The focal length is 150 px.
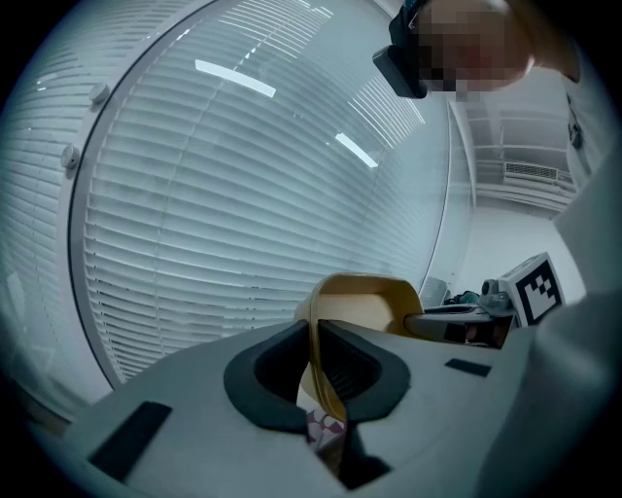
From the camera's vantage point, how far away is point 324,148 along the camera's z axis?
0.781ft

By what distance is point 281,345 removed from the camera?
7.6 cm

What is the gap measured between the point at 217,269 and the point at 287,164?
0.197 metres

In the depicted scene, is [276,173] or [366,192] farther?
[366,192]

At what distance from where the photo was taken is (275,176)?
21.0cm

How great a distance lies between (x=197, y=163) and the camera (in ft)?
0.493

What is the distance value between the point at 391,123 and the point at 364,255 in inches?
15.21

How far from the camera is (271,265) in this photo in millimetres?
241

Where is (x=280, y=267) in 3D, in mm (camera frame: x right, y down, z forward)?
(-56, 34, 251)

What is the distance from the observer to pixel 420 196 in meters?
0.455

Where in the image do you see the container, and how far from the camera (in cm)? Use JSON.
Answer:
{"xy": [365, 305], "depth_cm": 15.8}

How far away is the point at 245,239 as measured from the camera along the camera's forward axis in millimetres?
210

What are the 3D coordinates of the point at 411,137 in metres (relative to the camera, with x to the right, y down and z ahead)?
(0.334, -0.375, 0.367)

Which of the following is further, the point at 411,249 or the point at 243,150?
the point at 411,249

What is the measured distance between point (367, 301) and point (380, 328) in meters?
0.038

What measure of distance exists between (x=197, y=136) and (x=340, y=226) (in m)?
0.286

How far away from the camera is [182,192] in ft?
0.489

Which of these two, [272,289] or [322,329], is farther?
[272,289]
